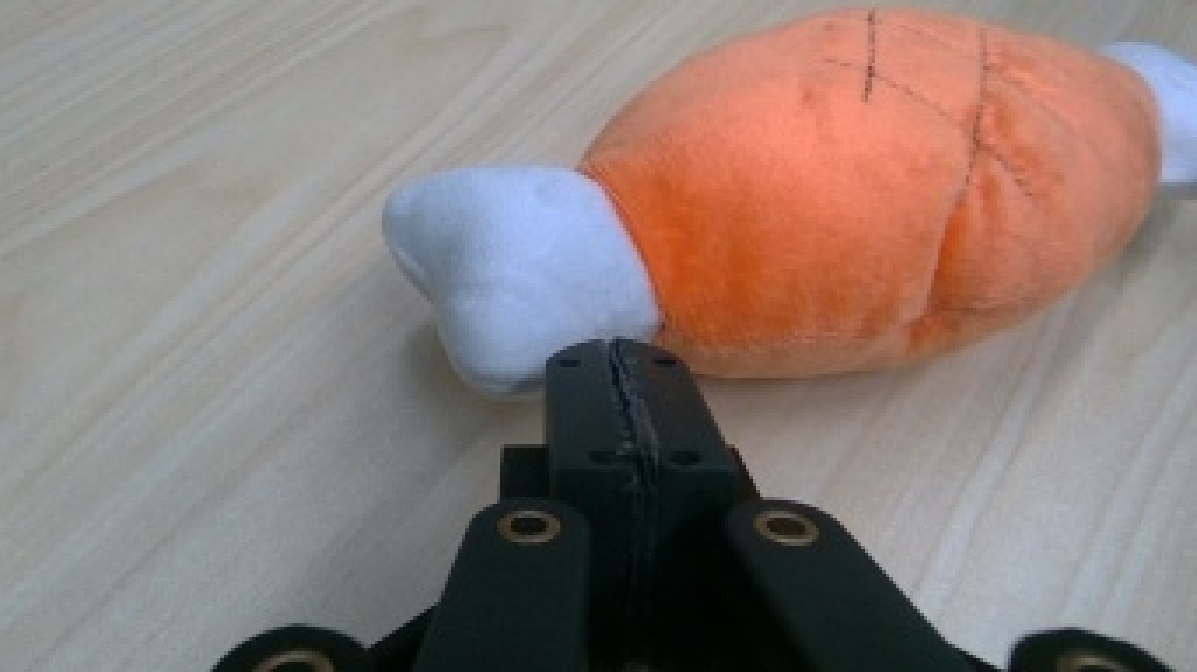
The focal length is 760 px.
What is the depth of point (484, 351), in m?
0.11
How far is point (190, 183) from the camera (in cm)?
17.3
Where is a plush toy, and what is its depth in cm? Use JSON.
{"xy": [880, 173], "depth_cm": 11.7}
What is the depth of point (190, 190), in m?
0.17
